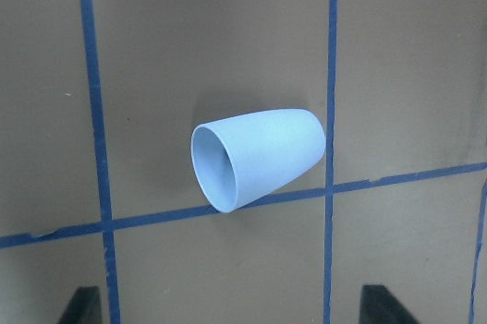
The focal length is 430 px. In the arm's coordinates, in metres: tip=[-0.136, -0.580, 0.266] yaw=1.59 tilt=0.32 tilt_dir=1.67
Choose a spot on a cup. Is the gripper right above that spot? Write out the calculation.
Cup: at (248, 154)
Where the gripper would land: (131, 186)
Gap right in the image ≈ 0.085 m
Gap up in the image ≈ 0.031 m
Image right, in the arm's axes = (cos(yaw), sin(yaw)) = (cos(1.59), sin(1.59)) = (-0.019, 1.000)
Image up, in the arm's axes = (-sin(yaw), cos(yaw)) = (-1.000, -0.019)
Move = gap right * image right + gap up * image up = 0.085 * (-0.019, 1.000) + 0.031 * (-1.000, -0.019) = (-0.033, 0.084) m
Target = tip + move = (-0.136, -0.580) + (-0.033, 0.084) = (-0.169, -0.496) m
Distance to move = sqrt((-0.033)^2 + 0.084^2) = 0.090 m
Lined up (within 0.02 m)? 0.090 >= 0.02, so no
